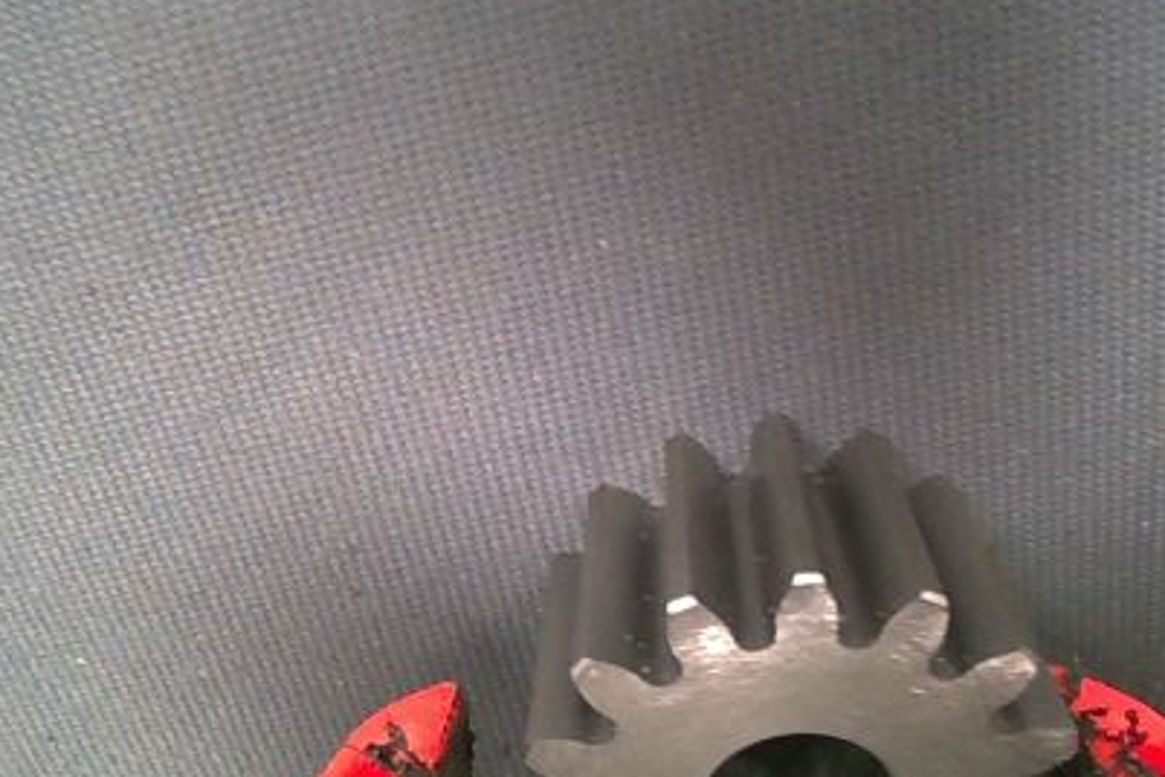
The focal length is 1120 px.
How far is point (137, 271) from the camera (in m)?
0.091
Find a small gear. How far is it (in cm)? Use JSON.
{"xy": [789, 772], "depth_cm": 9.1}
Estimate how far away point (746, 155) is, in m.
0.086
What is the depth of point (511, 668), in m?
0.110
